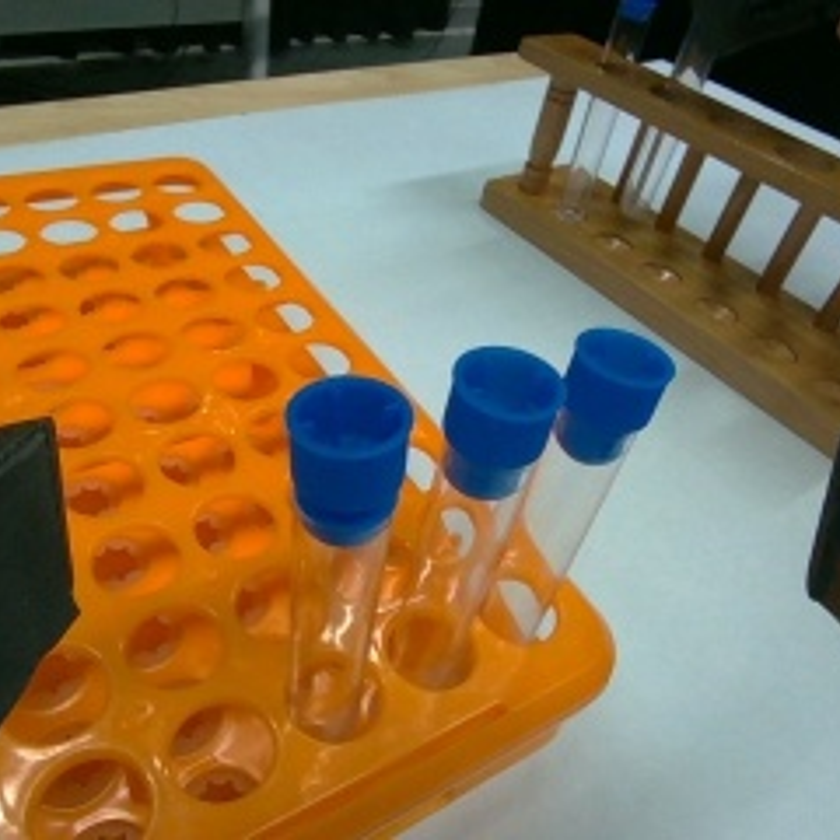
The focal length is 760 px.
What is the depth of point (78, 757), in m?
0.128
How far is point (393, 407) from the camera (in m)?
0.096
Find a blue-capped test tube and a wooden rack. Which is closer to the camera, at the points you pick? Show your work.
Blue-capped test tube: pixel (348, 418), depth ≈ 9.8 cm
Wooden rack: pixel (827, 379), depth ≈ 30.3 cm
Compare the depths: 9.8 < 30.3
Closer: blue-capped test tube
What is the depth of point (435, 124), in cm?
47.9
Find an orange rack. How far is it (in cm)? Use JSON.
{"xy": [82, 295], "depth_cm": 22.3}
